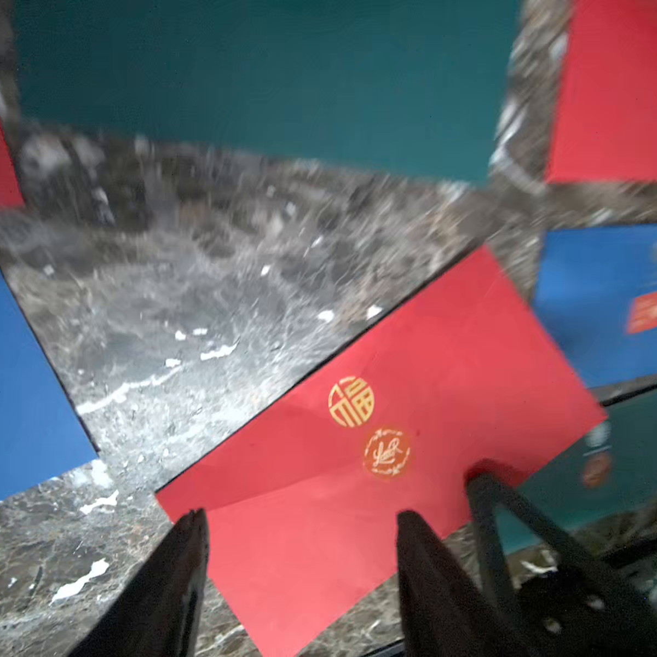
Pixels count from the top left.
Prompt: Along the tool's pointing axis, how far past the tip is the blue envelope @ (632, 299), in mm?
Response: Looks like 179 millimetres.

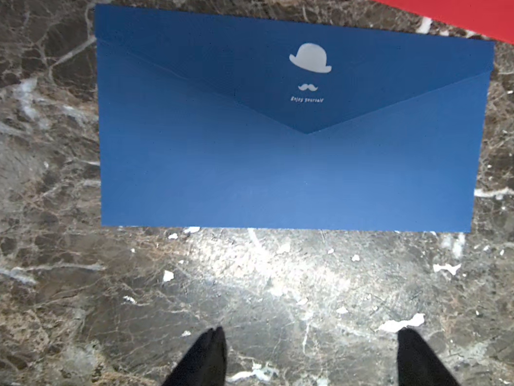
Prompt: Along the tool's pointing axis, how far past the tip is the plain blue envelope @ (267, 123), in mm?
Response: Looks like 111 millimetres.

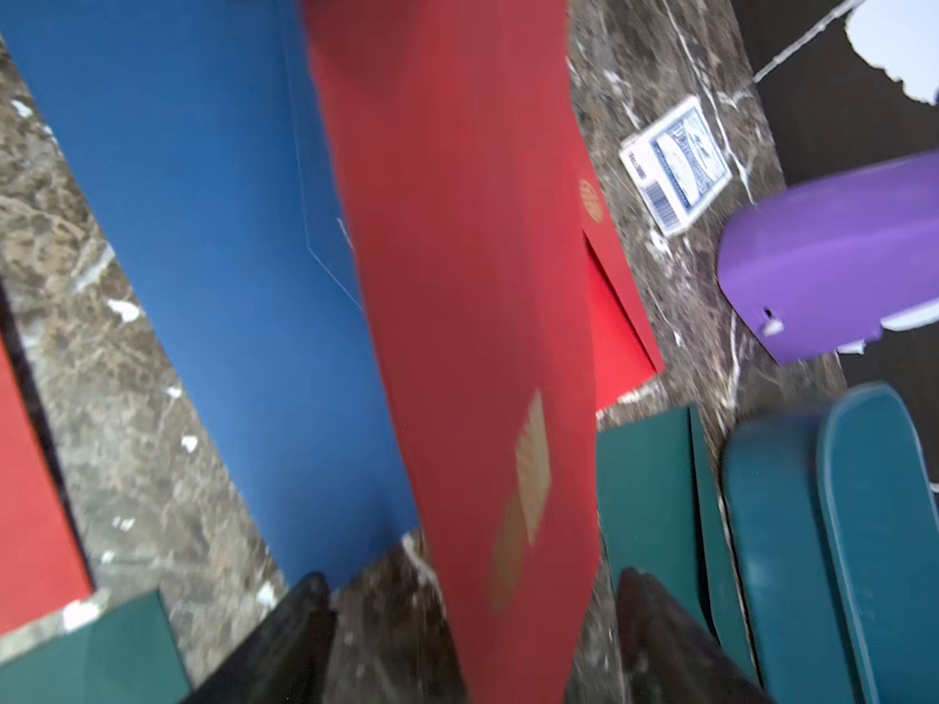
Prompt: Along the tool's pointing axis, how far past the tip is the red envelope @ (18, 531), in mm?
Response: Looks like 15 millimetres.

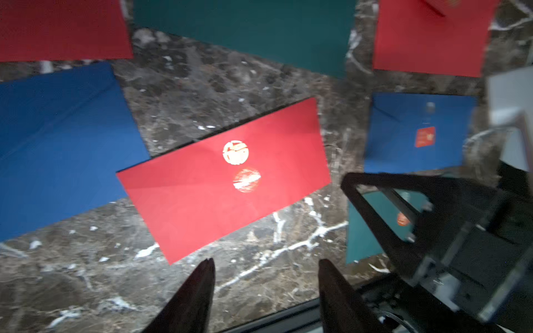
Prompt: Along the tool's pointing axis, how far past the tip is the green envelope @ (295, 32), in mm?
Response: Looks like 176 millimetres.

